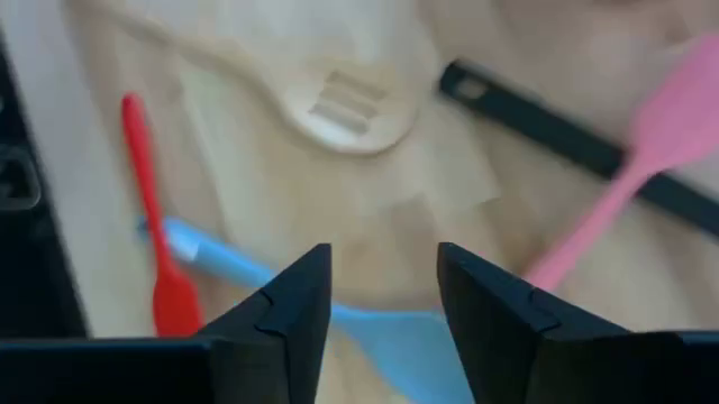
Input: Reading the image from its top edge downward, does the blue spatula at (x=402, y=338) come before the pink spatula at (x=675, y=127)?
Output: no
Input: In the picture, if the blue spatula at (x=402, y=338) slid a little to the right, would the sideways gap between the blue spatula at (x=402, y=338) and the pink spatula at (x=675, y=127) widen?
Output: no
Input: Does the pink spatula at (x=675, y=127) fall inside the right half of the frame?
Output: yes
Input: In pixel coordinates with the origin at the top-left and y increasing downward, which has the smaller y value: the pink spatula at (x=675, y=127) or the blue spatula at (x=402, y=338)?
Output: the pink spatula
